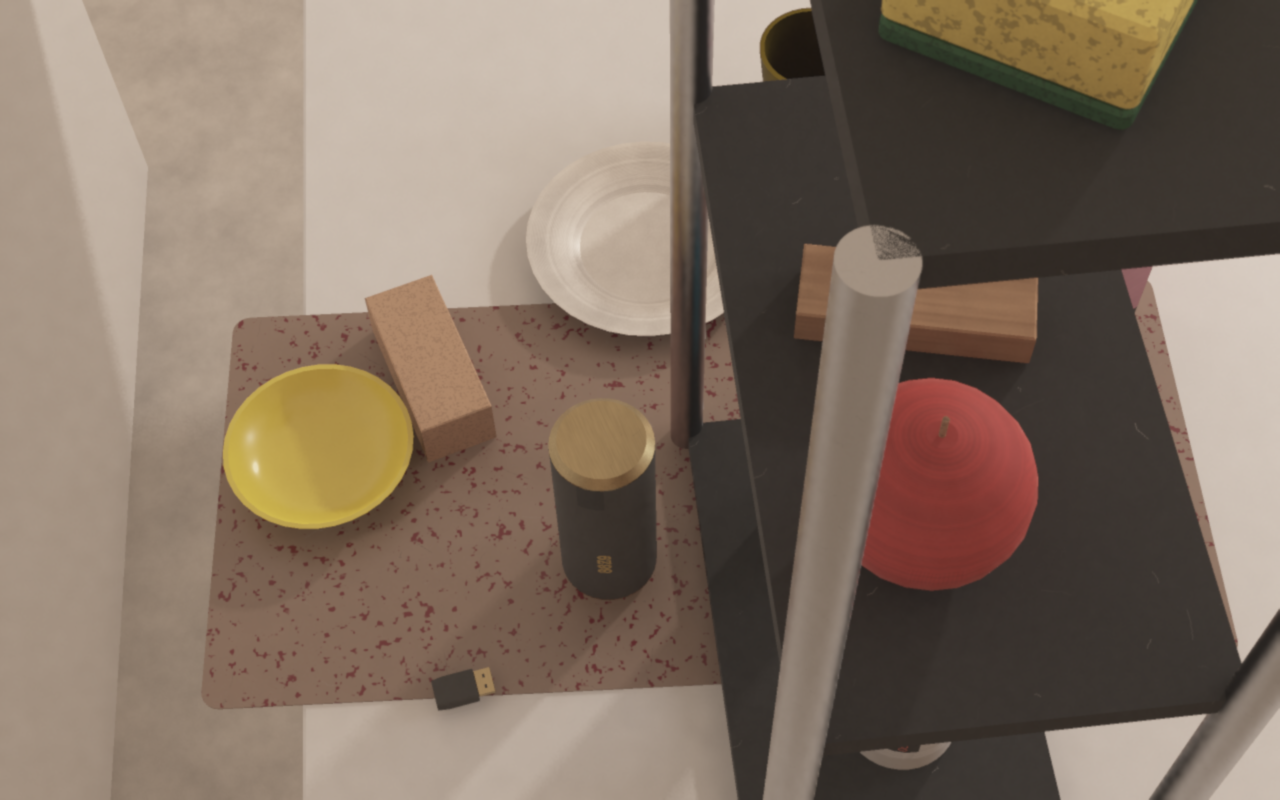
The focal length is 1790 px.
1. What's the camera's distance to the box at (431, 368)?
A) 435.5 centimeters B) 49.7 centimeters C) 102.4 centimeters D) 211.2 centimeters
C) 102.4 centimeters
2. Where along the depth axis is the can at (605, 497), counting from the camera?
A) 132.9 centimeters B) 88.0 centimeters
B) 88.0 centimeters
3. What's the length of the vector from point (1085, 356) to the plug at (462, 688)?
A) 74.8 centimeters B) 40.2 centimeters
B) 40.2 centimeters
